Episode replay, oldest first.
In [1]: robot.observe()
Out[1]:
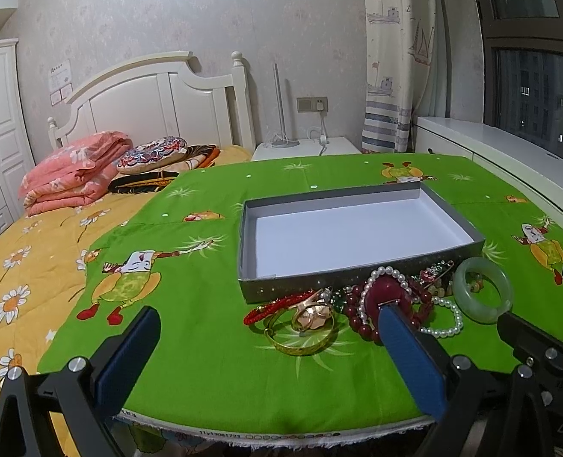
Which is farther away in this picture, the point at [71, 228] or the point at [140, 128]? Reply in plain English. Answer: It would be the point at [140, 128].
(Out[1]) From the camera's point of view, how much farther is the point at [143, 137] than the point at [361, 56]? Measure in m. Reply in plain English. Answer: Depth difference is 0.22 metres.
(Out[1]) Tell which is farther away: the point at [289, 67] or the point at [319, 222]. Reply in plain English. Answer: the point at [289, 67]
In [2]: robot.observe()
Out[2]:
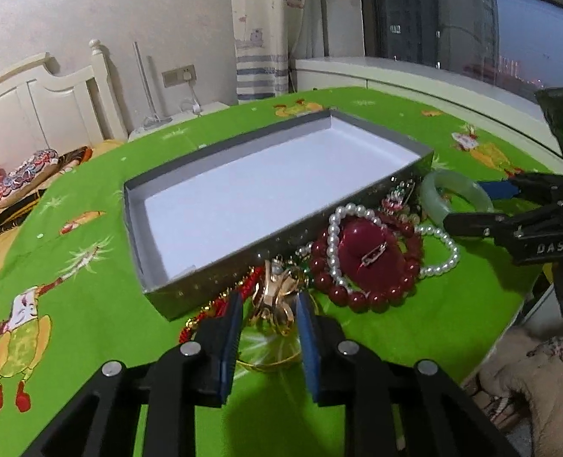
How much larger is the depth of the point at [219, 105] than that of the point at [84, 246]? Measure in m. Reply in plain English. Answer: 0.99 metres more distance.
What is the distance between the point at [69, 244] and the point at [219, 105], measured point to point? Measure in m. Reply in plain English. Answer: Around 1.18 metres.
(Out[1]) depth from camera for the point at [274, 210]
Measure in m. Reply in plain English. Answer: Looks like 0.39 metres.
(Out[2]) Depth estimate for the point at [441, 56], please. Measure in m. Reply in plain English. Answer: 0.72 metres from the camera.
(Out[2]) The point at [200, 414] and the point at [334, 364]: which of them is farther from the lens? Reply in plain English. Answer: The point at [200, 414] is farther.
